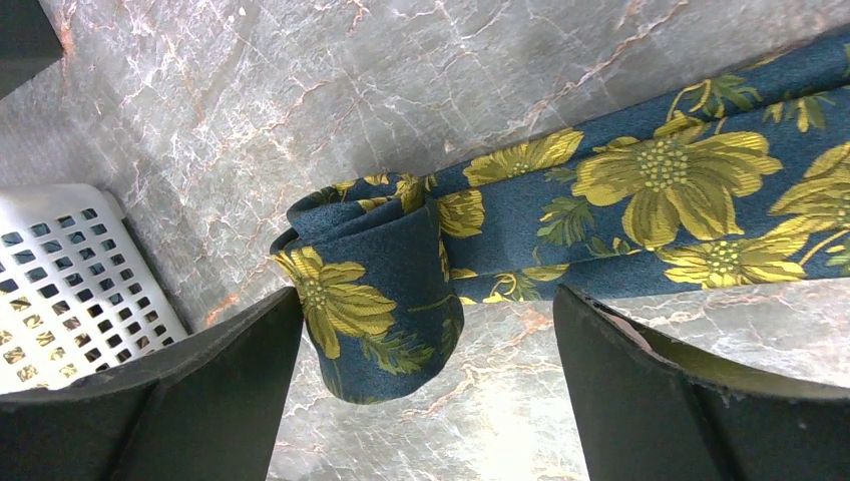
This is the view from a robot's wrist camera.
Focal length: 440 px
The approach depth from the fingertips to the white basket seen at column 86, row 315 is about 4.3 centimeters.
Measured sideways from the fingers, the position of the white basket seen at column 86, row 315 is 19.2 centimeters to the left.
